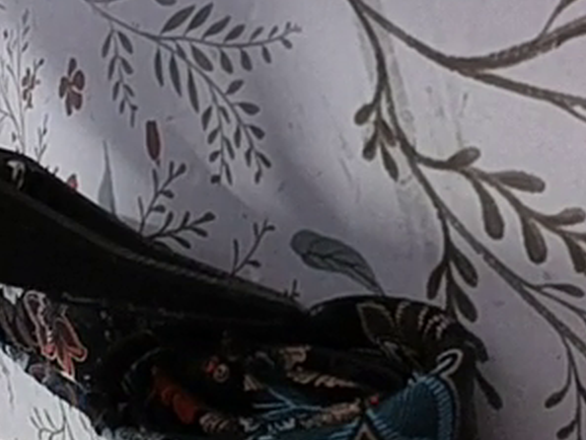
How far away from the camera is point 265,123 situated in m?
0.128

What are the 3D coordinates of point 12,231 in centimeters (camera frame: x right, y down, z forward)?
(-4.3, 0.2, 9.7)

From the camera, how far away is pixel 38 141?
0.210 m

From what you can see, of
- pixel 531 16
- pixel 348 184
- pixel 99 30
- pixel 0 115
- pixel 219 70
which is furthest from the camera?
pixel 0 115

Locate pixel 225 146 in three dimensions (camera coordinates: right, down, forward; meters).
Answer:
(-0.014, -0.015, 0.138)

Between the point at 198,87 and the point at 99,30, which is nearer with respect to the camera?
the point at 198,87

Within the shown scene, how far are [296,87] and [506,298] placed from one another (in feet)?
0.177

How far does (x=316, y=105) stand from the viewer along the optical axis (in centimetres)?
11.8

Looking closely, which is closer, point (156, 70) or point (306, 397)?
point (306, 397)

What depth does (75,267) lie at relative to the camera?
10.1 cm

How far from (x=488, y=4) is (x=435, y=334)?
4.9 centimetres

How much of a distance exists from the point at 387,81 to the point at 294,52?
0.074 feet

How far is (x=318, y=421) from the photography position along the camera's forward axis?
0.075 m

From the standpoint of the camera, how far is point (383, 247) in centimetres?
11.1

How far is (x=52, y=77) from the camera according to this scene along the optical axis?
7.85 inches

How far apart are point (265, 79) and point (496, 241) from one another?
0.184 feet

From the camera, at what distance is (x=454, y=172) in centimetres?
9.9

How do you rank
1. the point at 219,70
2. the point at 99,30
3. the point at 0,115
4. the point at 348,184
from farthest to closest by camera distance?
the point at 0,115, the point at 99,30, the point at 219,70, the point at 348,184

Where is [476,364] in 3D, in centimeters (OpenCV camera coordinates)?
(2.8, 2.2, 10.0)

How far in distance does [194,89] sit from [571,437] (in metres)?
0.102

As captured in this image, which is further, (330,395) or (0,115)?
(0,115)

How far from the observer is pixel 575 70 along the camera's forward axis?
83 mm

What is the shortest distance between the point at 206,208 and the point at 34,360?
0.099m
